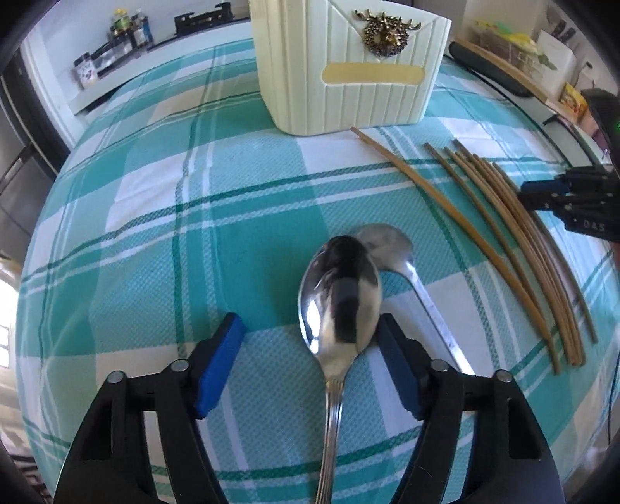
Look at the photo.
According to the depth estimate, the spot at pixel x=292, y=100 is 6.1 inches from the camera.
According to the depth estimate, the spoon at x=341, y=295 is 4.1 inches from the camera.
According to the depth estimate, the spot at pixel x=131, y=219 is 5.9 inches from the camera.
